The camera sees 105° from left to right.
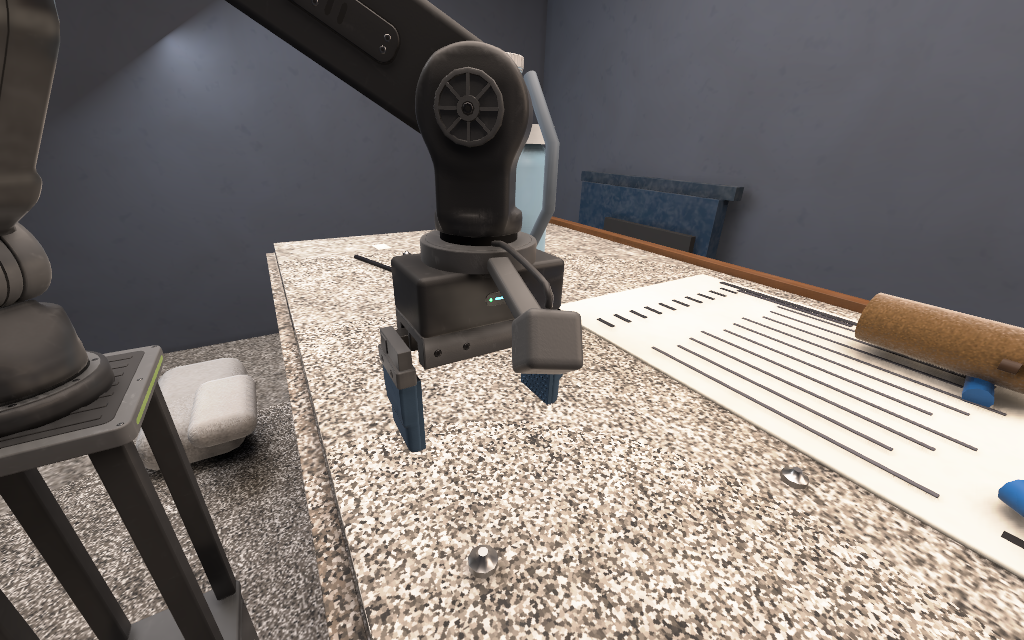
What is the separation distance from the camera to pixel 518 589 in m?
0.370

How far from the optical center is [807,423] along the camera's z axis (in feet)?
1.955

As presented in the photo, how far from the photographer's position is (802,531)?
435 mm

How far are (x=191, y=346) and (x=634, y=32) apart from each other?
3084 mm

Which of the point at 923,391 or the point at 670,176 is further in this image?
the point at 670,176

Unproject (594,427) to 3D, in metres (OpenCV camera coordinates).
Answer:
(0.122, 0.159, 0.586)

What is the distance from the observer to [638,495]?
47.4 cm

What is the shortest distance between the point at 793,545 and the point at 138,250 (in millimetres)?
2837

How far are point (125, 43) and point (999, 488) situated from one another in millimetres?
3041

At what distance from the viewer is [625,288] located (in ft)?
3.820

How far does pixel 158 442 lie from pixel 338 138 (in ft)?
7.438

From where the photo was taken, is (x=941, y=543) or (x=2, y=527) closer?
(x=941, y=543)

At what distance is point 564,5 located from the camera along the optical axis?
2.557 metres

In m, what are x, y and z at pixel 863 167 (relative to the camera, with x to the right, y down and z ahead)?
(1.288, -0.559, 1.454)

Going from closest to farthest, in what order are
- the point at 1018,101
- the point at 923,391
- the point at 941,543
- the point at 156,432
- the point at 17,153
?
the point at 17,153, the point at 941,543, the point at 156,432, the point at 923,391, the point at 1018,101

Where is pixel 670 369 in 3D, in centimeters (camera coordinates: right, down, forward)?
(29.2, 9.1, 73.0)

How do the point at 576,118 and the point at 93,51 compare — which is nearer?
the point at 93,51

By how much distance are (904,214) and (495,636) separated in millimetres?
1849

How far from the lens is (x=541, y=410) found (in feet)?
2.033

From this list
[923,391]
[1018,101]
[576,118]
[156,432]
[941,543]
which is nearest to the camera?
[941,543]

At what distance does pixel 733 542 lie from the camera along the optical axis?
421mm

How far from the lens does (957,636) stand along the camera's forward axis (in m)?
0.344

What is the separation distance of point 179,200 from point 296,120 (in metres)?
0.737
